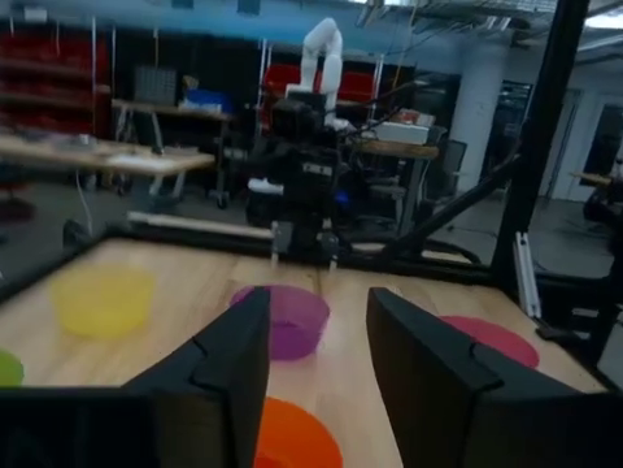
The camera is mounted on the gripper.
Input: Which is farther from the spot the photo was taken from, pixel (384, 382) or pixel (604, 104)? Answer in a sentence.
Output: In this photo, of pixel (384, 382) and pixel (604, 104), the more distant one is pixel (604, 104).
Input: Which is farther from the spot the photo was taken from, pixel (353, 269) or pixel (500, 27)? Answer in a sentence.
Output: In this photo, of pixel (353, 269) and pixel (500, 27), the more distant one is pixel (500, 27).
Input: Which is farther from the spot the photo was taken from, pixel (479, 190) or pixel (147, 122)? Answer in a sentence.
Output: In this photo, of pixel (479, 190) and pixel (147, 122), the more distant one is pixel (147, 122).
